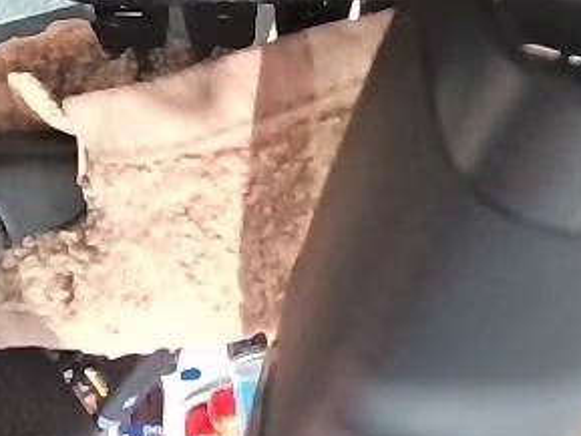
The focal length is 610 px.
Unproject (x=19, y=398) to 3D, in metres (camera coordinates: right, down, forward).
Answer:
(-0.080, 0.053, 0.180)

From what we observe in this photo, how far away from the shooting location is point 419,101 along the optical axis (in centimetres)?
6.1

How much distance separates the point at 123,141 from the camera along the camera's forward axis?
0.131m

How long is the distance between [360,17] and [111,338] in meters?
0.098

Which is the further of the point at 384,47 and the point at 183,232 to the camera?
the point at 183,232

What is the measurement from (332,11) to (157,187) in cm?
5.5

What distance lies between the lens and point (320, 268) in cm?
8.1

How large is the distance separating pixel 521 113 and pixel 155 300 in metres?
0.110

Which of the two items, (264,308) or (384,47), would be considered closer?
(384,47)

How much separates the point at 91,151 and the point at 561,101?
10.4 centimetres

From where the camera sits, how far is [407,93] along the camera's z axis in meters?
0.063

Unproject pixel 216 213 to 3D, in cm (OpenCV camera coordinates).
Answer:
(-1.7, -0.1, 13.7)

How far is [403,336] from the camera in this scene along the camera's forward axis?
73mm

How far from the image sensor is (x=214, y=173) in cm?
13.3

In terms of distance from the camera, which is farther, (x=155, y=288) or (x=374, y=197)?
(x=155, y=288)

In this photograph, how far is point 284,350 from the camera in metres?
0.092

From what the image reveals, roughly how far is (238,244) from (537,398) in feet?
0.253

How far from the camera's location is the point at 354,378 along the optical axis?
8.0 centimetres

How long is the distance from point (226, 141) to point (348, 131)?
2.31 inches

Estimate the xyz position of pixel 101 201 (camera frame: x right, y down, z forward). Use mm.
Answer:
(-43, -4, 137)

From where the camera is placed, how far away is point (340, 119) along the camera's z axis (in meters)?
0.126
